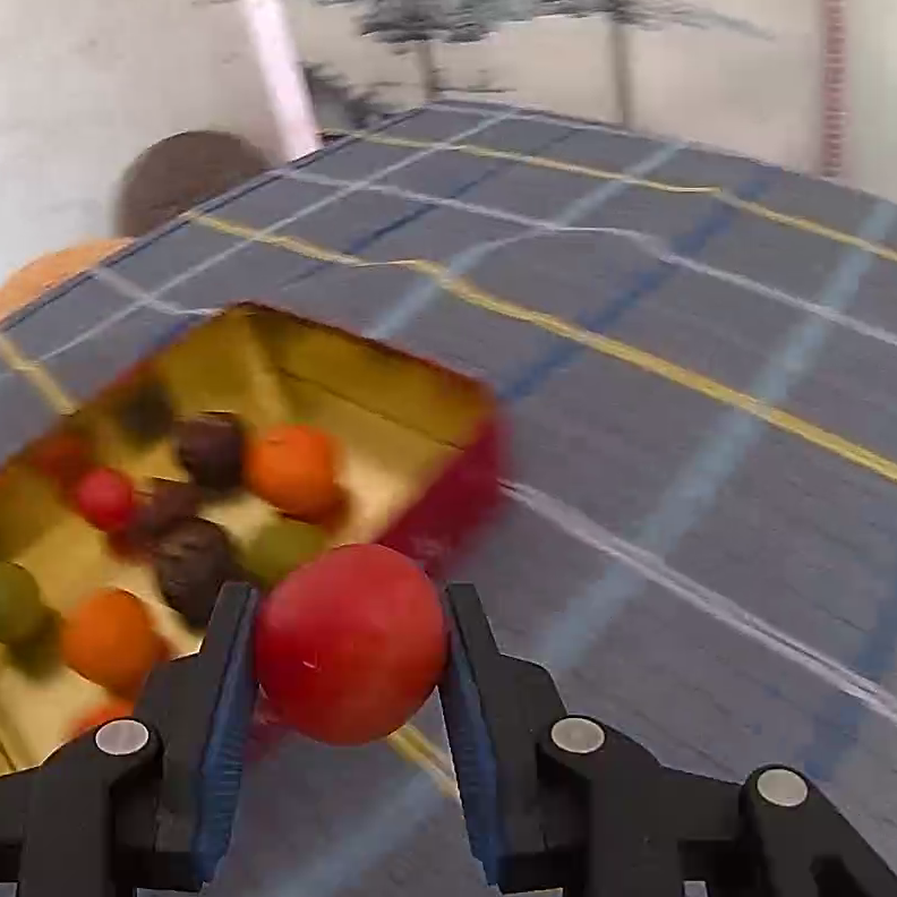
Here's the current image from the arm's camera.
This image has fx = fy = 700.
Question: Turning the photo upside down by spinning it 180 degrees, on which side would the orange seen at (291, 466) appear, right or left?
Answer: Right

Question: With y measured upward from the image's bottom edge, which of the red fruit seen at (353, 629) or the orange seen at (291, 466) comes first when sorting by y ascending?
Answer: The red fruit

